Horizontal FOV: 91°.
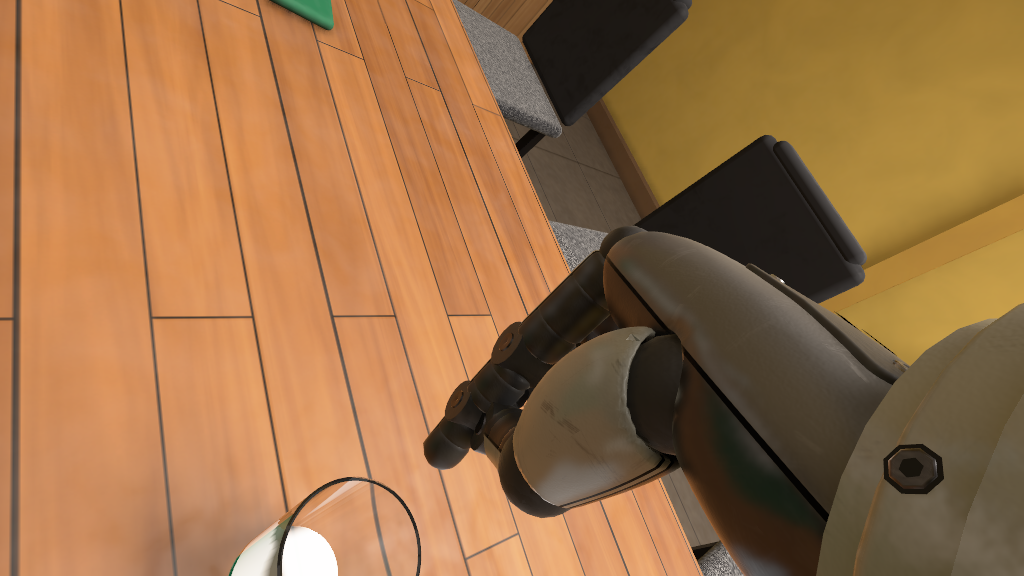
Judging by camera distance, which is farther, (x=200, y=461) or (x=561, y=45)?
(x=561, y=45)

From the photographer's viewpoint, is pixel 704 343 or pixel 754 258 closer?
pixel 704 343

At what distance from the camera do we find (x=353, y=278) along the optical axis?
43.5 centimetres

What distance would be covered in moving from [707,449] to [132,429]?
0.325m

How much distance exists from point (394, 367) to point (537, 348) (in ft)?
1.031

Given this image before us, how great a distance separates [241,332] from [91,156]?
0.153 metres

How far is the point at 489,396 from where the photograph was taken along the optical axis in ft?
0.430

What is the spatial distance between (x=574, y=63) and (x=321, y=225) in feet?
4.849

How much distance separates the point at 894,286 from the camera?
2369mm

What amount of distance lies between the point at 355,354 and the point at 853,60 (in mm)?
3033

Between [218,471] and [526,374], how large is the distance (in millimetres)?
258

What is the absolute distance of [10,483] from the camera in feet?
0.780

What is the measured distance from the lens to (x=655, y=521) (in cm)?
54.9

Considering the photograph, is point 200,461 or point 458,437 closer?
point 458,437

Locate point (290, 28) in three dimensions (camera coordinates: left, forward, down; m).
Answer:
(0.240, 0.546, -0.281)

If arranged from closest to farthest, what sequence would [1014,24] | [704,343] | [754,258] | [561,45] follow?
[704,343] < [754,258] < [561,45] < [1014,24]

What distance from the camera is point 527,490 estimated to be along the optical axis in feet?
0.322

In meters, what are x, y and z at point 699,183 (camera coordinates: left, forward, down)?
(-0.517, 1.388, -0.288)

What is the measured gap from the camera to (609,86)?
5.294 ft

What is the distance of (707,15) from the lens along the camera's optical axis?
3.018 m

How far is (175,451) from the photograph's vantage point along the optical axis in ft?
0.944

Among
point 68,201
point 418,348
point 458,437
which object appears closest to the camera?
point 458,437

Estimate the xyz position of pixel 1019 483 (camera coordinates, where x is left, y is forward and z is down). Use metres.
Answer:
(-0.031, 0.031, 0.012)
